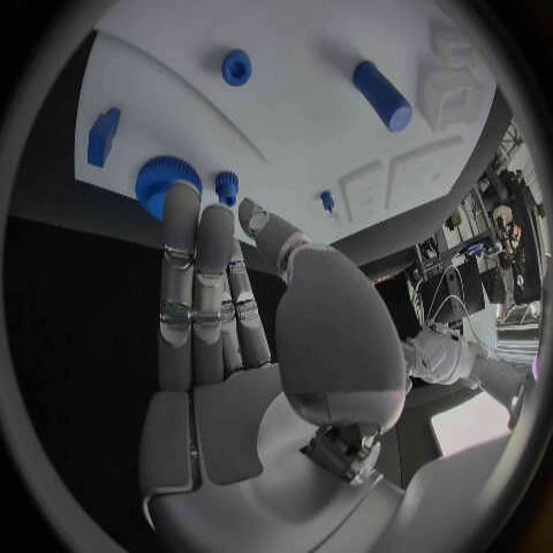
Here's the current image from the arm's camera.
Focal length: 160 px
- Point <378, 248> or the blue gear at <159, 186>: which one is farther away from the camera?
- Point <378, 248>.
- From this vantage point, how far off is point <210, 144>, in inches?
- The depth is 3.7 in.
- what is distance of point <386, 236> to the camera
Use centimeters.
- 34.6 cm from the camera.
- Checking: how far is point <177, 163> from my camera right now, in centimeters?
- Its depth is about 9.5 cm.
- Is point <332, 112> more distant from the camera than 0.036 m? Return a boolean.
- True
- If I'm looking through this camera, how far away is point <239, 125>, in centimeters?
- I'd estimate 8.4 cm.
